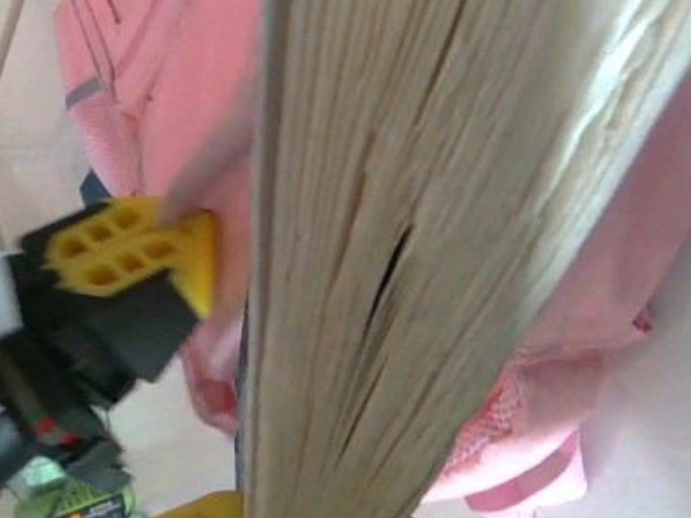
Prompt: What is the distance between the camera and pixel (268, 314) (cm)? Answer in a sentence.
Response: Pixel (268, 314) sits 5.7 centimetres from the camera.

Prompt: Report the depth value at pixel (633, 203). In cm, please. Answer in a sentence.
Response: The camera sees pixel (633, 203) at a depth of 23.5 centimetres.

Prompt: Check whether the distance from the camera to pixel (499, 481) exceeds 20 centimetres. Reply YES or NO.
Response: YES

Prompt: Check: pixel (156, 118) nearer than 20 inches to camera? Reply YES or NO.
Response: YES

